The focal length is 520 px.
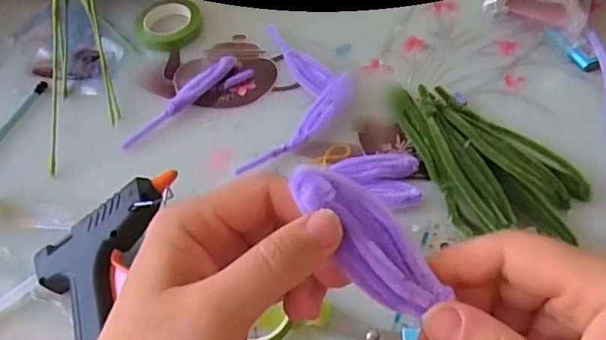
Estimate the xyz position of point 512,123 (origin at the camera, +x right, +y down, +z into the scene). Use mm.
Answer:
(172, -39, 430)

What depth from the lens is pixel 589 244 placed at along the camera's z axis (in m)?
0.355

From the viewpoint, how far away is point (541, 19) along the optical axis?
48.1cm

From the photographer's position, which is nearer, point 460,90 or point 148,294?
point 148,294

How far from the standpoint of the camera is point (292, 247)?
183 millimetres

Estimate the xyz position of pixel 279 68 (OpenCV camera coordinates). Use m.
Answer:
(-0.022, -0.095, 0.488)

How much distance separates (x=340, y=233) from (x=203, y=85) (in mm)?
319

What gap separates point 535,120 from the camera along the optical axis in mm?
427

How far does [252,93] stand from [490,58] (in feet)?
0.724

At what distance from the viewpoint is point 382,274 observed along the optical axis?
0.191 m

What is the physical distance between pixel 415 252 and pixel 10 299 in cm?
30.5

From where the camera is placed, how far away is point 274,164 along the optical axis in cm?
41.9

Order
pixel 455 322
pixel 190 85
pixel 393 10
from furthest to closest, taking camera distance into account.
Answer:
pixel 393 10, pixel 190 85, pixel 455 322

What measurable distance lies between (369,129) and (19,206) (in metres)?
0.291

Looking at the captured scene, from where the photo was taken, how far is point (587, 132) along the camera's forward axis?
0.407 metres

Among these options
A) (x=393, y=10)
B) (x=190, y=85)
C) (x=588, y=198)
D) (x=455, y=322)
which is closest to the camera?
(x=455, y=322)

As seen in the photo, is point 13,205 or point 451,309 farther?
point 13,205

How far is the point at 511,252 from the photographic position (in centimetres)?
18.7

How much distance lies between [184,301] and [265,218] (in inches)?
1.86

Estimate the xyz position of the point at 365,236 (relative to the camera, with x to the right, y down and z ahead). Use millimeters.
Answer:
(23, 25, 193)

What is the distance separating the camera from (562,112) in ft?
1.395

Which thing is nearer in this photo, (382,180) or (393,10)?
(382,180)

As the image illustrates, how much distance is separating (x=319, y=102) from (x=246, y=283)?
283mm
